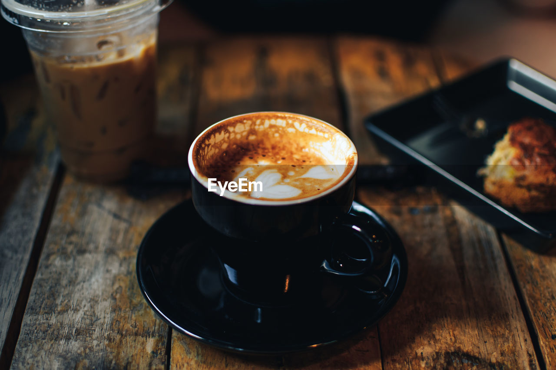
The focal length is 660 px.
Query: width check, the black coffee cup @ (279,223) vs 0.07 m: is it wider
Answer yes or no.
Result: yes
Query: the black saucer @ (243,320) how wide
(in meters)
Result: 0.142 m, roughly.
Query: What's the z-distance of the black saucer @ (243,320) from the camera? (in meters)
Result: I'd say 0.362 m.
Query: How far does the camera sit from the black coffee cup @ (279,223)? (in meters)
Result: It's about 0.334 m away.
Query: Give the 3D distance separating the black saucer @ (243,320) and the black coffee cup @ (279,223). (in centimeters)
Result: Close to 6.5 cm.
